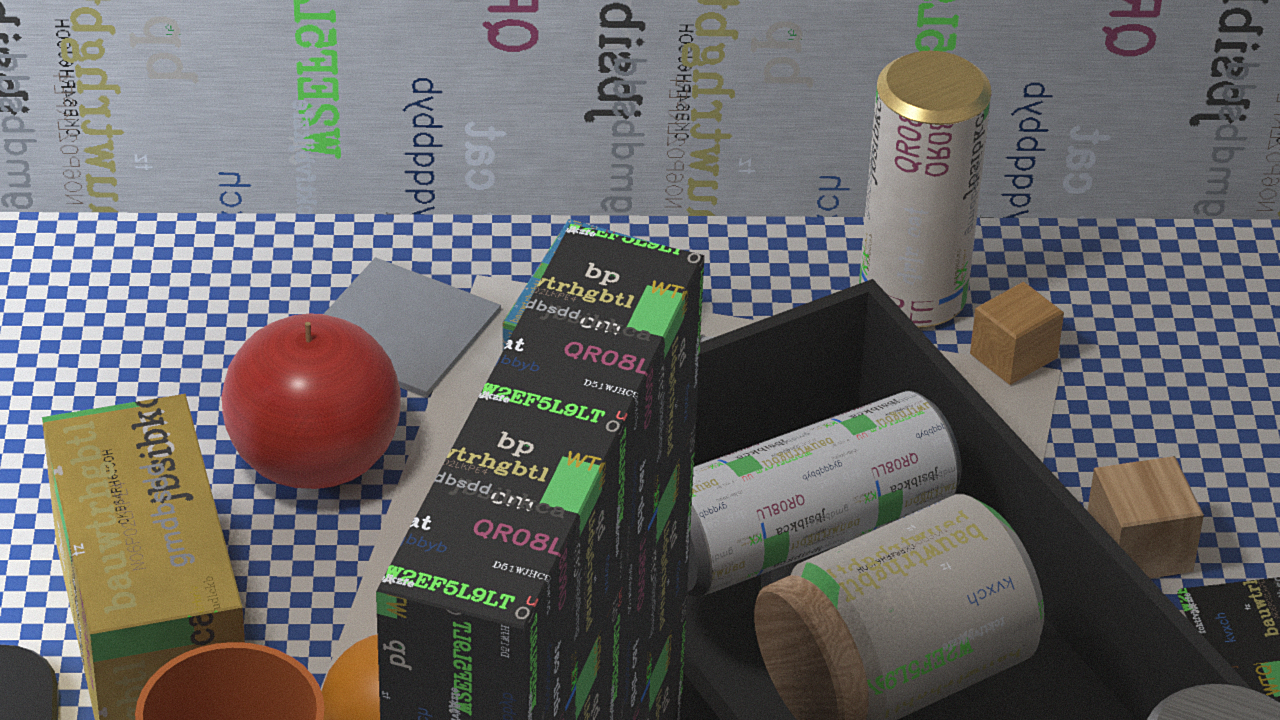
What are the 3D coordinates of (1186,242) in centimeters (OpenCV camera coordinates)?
(27.2, -5.8, 181.5)

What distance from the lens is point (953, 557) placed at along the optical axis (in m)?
1.497

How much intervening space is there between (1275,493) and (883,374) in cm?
19.0

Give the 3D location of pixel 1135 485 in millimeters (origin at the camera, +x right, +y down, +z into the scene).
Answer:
(222, 56, 1632)

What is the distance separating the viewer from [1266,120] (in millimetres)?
2069

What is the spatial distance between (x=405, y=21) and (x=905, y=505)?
551mm

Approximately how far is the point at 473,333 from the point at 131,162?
1.312 ft

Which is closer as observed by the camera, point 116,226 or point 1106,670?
point 1106,670

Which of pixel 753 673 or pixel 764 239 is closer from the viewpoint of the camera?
pixel 753 673

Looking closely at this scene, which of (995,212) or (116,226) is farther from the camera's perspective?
(995,212)

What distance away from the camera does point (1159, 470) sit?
163.9cm

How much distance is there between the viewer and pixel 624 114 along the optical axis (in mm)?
2055

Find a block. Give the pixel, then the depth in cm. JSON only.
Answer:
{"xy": [1149, 513], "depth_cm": 161.9}

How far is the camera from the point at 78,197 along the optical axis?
2087 mm

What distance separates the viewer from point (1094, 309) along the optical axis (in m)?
1.776

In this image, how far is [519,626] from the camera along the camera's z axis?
1192 mm

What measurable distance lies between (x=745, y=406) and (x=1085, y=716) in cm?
21.8

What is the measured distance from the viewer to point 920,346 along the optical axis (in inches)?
64.59
